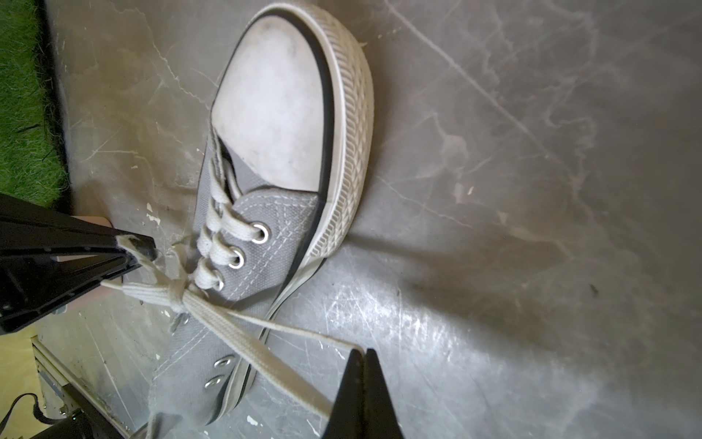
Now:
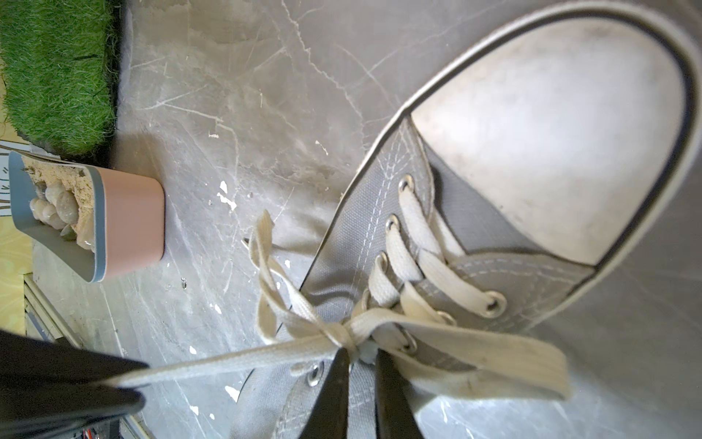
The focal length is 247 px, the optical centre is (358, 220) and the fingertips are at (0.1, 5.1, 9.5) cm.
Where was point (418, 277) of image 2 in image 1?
[220, 227]
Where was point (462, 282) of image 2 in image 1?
[235, 220]
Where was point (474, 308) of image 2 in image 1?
[248, 238]
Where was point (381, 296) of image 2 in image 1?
[205, 249]
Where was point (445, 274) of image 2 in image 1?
[226, 217]
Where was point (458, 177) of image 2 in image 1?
[227, 143]
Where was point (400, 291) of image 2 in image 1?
[211, 240]
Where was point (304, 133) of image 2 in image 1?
[188, 145]
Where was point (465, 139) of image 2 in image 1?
[224, 115]
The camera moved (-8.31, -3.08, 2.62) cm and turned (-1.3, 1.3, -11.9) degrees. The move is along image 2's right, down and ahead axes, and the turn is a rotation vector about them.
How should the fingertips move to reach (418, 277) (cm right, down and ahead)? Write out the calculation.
In image 1: (220, 227)
Lens distortion: small
Without the rotation = (220, 227) rotated by (1.3, -1.3, 11.9) degrees = (215, 192)
Parallax in x = 215 - 418 = -203 px
Pixels from centre = 215 - 358 = -143 px
Depth = (focal length * move right - pixels from centre * move ahead) / parallax = (247 * (-8.31) - (-143) * 2.62) / (-203) = (-2052.57 - (-374.66)) / (-203) = -1677.91 / (-203) = 8.3 cm
Right of the camera = (x - centre x) * depth / focal length = (418 - 358) * 8.3 / 247 = 2.0 cm
Down from the camera = (y - centre y) * depth / focal length = (277 - 220) * 8.3 / 247 = 1.9 cm
Offset = (right, down, depth) - fingertips = (2.0, 1.9, 8.3) - (0.1, 5.1, 9.5) = (1.9, -3.2, -1.2) cm
If I closed now, would that point be between the fingertips? no
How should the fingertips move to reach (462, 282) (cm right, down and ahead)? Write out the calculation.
In image 1: (235, 220)
Lens distortion: small
Without the rotation = (235, 220) rotated by (1.3, -1.3, 11.9) degrees = (231, 188)
Parallax in x = 231 - 462 = -231 px
Pixels from centre = 231 - 358 = -127 px
Depth = (focal length * move right - pixels from centre * move ahead) / parallax = (247 * (-8.31) - (-127) * 2.62) / (-231) = (-2052.57 - (-332.74)) / (-231) = -1719.83 / (-231) = 7.4 cm
Right of the camera = (x - centre x) * depth / focal length = (462 - 358) * 7.4 / 247 = 3.1 cm
Down from the camera = (y - centre y) * depth / focal length = (282 - 220) * 7.4 / 247 = 1.9 cm
Offset = (right, down, depth) - fingertips = (3.1, 1.9, 7.4) - (0.1, 5.1, 9.5) = (3.0, -3.2, -2.1) cm
If I closed now, would that point be between the fingertips? no
